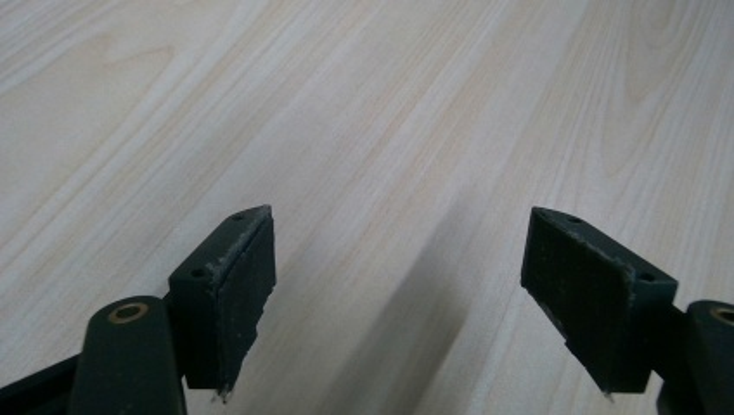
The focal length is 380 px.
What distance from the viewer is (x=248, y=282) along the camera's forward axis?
3.04 inches

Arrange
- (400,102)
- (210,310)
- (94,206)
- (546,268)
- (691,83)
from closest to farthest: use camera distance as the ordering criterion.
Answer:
(210,310) < (546,268) < (94,206) < (400,102) < (691,83)

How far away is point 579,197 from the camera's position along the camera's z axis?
0.14 metres

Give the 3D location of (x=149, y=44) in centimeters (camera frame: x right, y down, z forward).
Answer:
(-8.2, -6.2, 14.1)

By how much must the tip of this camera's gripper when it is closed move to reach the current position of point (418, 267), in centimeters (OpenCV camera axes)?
(0.8, 1.3, 1.3)

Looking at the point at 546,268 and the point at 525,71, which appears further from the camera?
the point at 525,71

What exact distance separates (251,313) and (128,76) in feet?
0.36

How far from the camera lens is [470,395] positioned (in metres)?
0.12

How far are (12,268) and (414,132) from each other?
0.14 m

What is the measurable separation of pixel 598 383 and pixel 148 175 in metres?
0.14

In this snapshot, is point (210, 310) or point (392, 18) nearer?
point (210, 310)

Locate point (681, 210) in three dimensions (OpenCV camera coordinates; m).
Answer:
(0.126, 0.001, 0.150)

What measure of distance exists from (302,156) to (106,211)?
0.213ft

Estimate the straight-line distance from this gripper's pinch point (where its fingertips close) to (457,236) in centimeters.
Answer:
2.9

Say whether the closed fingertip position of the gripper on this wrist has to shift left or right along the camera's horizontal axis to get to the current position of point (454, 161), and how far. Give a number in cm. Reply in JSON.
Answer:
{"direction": "right", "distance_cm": 2.3}

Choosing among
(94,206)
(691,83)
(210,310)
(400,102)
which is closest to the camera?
(210,310)

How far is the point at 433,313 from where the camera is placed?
4.82 inches

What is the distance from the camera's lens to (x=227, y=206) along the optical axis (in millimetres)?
125

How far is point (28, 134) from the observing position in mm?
124

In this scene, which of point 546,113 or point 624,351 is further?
point 546,113

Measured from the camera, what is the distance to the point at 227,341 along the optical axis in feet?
0.22

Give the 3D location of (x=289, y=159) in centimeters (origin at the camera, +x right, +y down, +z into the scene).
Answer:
(-2.7, -1.7, 13.4)

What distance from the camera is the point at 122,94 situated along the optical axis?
133 millimetres

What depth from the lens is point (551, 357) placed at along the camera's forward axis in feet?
0.40

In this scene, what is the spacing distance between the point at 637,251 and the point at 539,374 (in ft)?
0.21

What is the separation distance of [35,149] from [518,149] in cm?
17.1

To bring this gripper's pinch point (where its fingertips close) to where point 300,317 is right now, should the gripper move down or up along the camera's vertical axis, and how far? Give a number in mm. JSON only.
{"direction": "down", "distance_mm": 27}
